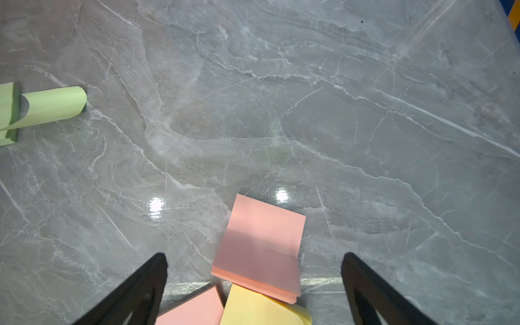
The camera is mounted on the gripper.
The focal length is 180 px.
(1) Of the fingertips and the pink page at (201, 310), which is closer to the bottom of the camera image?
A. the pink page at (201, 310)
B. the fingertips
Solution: A
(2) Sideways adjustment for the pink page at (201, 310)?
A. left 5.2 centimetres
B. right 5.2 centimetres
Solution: A
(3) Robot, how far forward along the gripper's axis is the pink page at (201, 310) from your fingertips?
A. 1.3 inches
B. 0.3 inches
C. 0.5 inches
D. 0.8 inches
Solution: A
